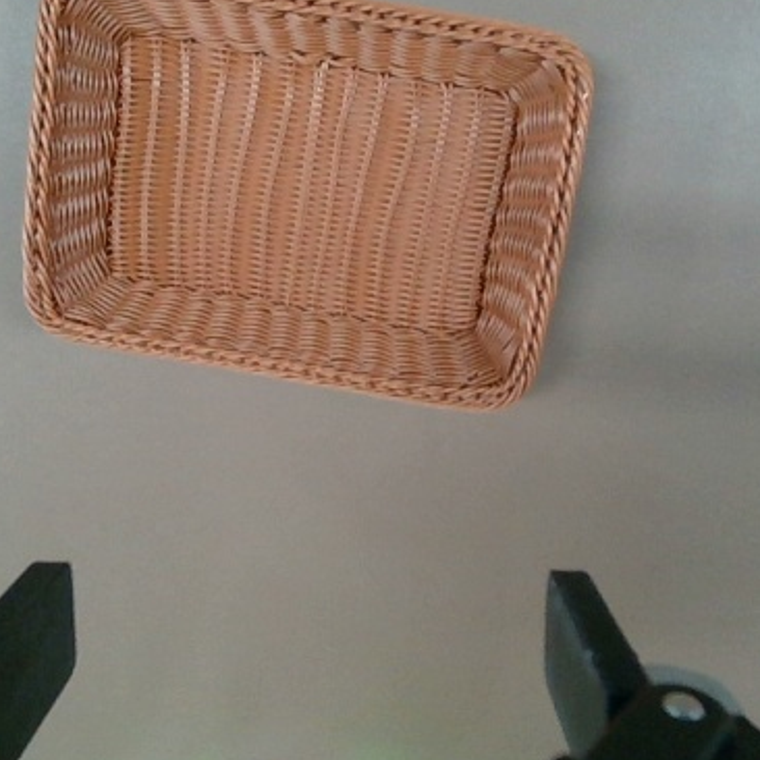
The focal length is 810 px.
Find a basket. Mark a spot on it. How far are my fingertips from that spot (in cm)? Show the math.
Where the fingertips would meet: pixel (311, 614), depth ≈ 16.4 cm
Basket: pixel (293, 181), depth ≈ 56.6 cm
Ahead = object depth - fingertip depth = 56.6 - 16.4 = 40.2 cm
Right of the fingertips ≈ -3.7 cm
Down from the fingertips ≈ -15.2 cm
Distance = √(ahead² + right² + down²) = √(40.2² + (-3.7)² + (-15.2)²) = 43.1 cm
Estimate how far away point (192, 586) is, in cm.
64.4
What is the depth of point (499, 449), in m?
0.610
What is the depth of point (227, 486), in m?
0.624
